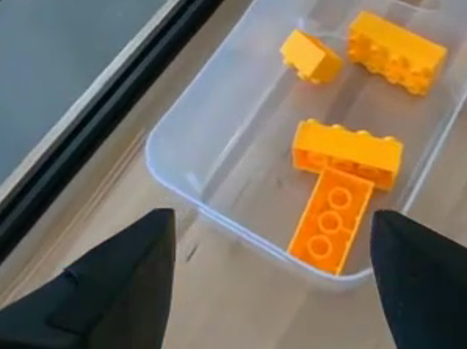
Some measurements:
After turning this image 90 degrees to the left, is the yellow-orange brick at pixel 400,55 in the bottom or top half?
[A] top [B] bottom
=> A
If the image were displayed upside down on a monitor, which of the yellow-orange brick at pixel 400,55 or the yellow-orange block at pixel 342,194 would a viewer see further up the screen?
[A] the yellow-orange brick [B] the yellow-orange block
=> B
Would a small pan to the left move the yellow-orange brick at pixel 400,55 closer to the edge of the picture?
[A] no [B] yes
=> B
